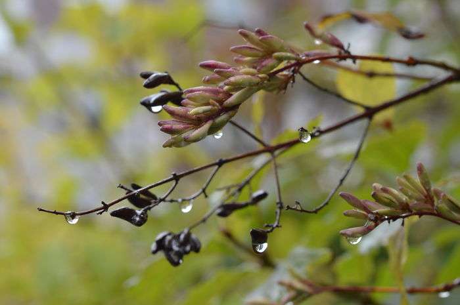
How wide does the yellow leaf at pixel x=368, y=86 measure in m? 0.024 metres
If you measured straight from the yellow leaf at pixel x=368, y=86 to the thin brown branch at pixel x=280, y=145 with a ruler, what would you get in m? 0.076 metres
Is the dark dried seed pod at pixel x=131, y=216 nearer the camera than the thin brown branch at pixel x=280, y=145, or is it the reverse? the dark dried seed pod
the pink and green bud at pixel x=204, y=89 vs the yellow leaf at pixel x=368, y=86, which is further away the yellow leaf
